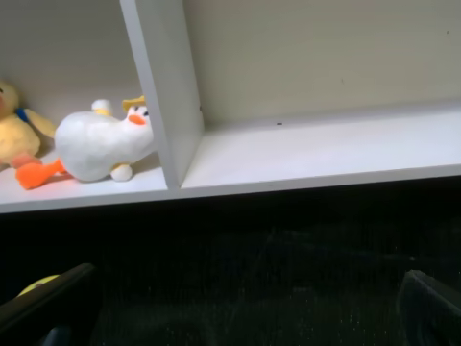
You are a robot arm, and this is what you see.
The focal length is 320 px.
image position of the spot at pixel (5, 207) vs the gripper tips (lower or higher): Higher.
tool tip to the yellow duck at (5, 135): 44.0 centimetres.
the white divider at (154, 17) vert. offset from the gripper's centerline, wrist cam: Up 6.6 centimetres.
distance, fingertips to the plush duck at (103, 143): 27.2 centimetres.
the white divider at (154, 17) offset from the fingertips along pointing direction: 23.8 centimetres.
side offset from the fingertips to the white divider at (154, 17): Left 9.0 centimetres.
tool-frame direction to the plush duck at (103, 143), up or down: Down.
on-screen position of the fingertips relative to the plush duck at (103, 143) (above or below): Below.
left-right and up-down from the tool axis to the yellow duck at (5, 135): Left 31.8 centimetres, down 6.9 centimetres.
